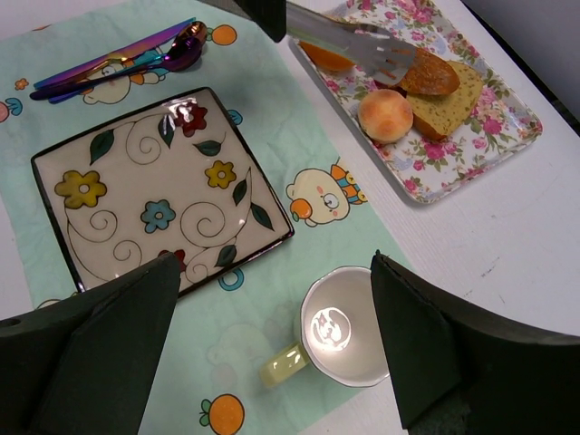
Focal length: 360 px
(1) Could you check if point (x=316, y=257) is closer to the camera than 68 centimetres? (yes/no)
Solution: Yes
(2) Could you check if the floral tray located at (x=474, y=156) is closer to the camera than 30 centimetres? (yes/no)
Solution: No
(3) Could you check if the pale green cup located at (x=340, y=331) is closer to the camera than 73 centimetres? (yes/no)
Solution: Yes
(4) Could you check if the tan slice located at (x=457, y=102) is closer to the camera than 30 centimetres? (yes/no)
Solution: No
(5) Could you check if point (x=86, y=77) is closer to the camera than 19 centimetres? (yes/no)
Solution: No
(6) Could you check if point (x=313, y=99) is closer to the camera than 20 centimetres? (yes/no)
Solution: No
